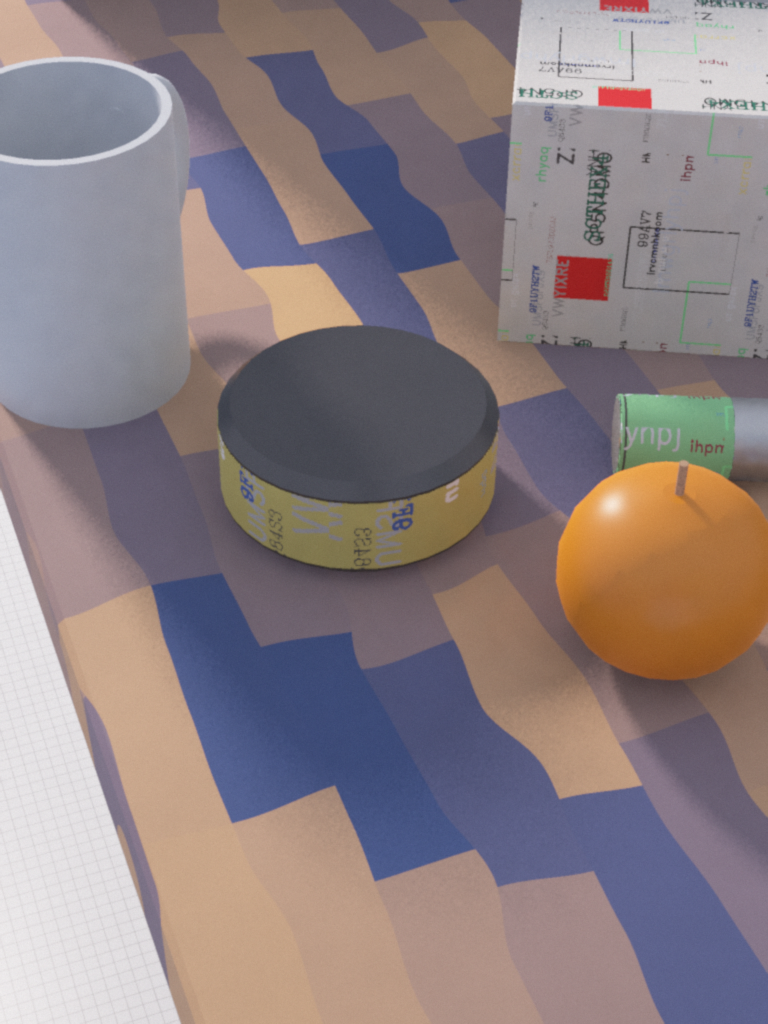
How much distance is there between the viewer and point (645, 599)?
0.463 metres

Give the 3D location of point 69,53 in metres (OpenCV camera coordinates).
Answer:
(-0.137, -0.199, 0.777)

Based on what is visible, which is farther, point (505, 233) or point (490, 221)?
point (490, 221)

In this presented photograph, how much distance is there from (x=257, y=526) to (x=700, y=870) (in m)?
0.165

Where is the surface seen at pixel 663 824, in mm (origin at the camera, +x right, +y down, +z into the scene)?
(72, 80, 459)

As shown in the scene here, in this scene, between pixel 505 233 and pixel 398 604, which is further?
pixel 505 233

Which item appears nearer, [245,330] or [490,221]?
[245,330]

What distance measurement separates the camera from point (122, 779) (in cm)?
46.8

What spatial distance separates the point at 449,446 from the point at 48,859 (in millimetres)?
1071

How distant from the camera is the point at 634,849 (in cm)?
45.3

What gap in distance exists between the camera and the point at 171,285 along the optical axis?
0.569 m

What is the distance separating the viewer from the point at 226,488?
21.18 inches

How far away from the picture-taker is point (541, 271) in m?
0.598

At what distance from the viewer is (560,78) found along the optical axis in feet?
1.872

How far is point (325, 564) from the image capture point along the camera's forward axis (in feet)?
1.717

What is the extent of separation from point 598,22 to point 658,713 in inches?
9.72

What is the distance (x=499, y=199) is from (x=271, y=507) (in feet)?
0.731
